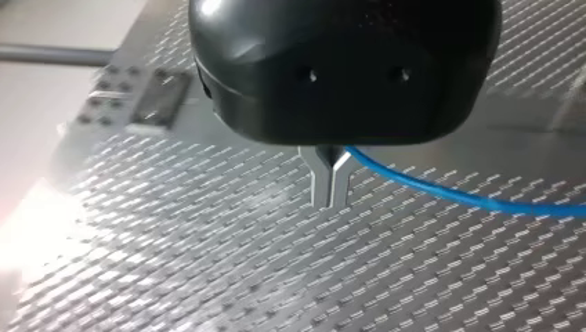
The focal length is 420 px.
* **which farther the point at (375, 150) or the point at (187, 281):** point at (375, 150)
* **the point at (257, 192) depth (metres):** 0.44
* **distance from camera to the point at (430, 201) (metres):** 0.41
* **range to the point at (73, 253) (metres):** 0.41
